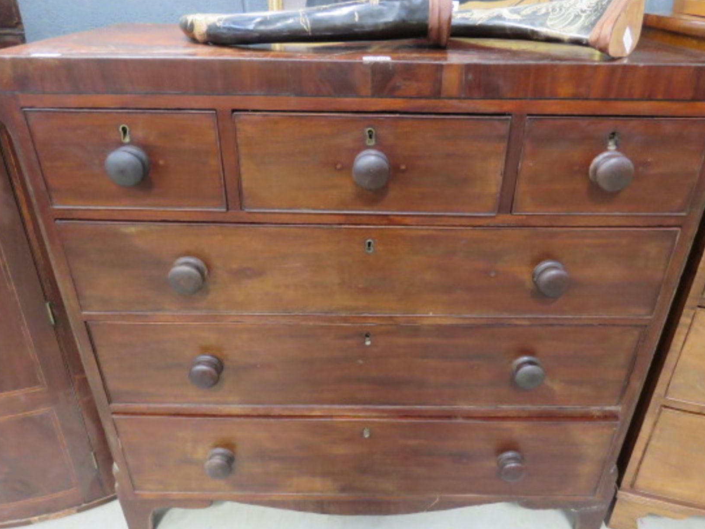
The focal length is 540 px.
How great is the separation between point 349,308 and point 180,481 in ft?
1.97

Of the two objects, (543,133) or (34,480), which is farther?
(34,480)

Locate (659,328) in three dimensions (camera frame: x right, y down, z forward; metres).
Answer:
(0.58, 0.12, 0.99)

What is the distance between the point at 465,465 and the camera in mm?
1173

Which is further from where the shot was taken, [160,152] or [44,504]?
[44,504]

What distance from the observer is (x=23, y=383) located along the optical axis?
119 cm

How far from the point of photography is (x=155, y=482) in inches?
48.0

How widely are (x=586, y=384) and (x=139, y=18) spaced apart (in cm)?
135

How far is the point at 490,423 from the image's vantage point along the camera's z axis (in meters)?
1.11

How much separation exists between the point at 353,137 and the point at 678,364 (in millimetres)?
817

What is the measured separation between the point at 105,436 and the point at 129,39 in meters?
0.89

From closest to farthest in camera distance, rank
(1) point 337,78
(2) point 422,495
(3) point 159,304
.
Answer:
(1) point 337,78, (3) point 159,304, (2) point 422,495

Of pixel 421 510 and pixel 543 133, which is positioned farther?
pixel 421 510

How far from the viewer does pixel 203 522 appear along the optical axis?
137 cm

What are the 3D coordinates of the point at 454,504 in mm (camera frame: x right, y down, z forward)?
(236, 556, 1232)

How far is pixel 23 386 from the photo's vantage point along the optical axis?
1189mm

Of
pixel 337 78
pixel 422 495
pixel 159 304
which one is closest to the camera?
pixel 337 78

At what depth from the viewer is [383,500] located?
124 cm

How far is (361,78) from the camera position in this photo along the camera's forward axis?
0.79 metres

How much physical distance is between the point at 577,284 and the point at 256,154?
0.60 m

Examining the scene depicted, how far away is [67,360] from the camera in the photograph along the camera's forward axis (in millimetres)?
1197

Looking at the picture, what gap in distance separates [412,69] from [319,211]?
0.87 ft

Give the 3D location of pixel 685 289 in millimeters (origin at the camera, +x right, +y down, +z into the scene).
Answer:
(646, 48, 1024)
